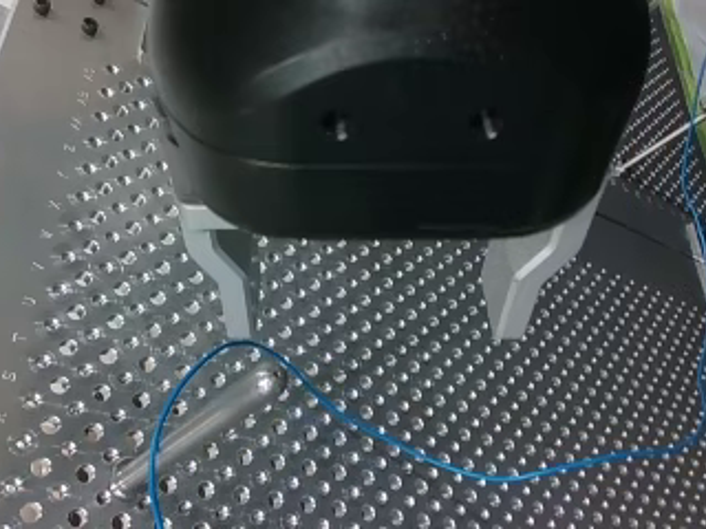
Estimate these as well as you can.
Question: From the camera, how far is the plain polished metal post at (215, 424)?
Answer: 229 mm

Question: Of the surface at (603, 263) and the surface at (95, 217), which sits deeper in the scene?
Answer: the surface at (603, 263)

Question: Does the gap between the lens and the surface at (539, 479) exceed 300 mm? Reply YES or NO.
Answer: YES

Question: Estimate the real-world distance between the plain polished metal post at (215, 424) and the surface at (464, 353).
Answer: 290 mm

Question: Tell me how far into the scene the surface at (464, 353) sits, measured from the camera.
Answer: 489 mm

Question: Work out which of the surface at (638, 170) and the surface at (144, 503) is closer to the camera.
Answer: the surface at (144, 503)

